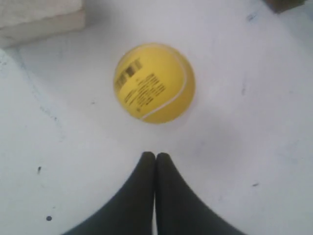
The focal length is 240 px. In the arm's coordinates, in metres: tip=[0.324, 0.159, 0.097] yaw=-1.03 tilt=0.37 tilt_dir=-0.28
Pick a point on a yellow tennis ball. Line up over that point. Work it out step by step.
Yellow tennis ball: at (154, 82)
Going straight down, the gripper lands at: (124, 132)
Error right in the image ~ 0.010 m
Error up in the image ~ 0.043 m
Image right, in the arm's axes = (cos(yaw), sin(yaw)) = (cos(-1.03), sin(-1.03)) = (0.515, -0.857)
Image up, in the arm's axes = (-sin(yaw), cos(yaw)) = (0.857, 0.515)
Move = error right * image right + error up * image up = 0.010 * (0.515, -0.857) + 0.043 * (0.857, 0.515) = (0.042, 0.014) m
Target = tip + move = (0.324, 0.159) + (0.042, 0.014) = (0.366, 0.173) m
Distance to move = sqrt(0.042**2 + 0.014**2) = 0.044 m
Lined up before the move (within 0.02 m)? 0.044 >= 0.02, so no
